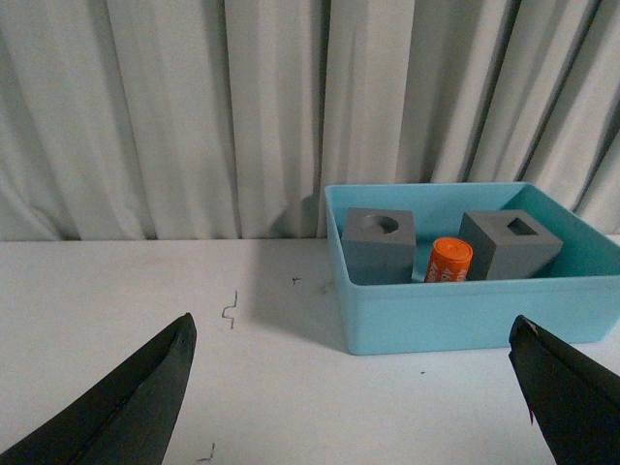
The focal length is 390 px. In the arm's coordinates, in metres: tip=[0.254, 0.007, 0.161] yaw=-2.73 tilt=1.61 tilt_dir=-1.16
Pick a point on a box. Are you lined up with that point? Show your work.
Box: at (465, 314)
Spot straight below the gripper: below the image
Gap right in the image: about 0.157 m
Gap up in the image: about 0.233 m
Image right, in the arm's axes = (cos(yaw), sin(yaw)) = (cos(-2.73), sin(-2.73)) = (-0.916, -0.400)
Image up, in the arm's axes = (-sin(yaw), cos(yaw)) = (0.400, -0.916)
Move = gap right * image right + gap up * image up = 0.157 * (-0.916, -0.400) + 0.233 * (0.400, -0.916) = (-0.051, -0.276) m
Target = tip + move = (0.254, 0.007) + (-0.051, -0.276) = (0.203, -0.269) m
Distance to move = sqrt((-0.051)^2 + (-0.276)^2) = 0.281 m
Lined up (within 0.02 m)? 0.281 >= 0.02, so no
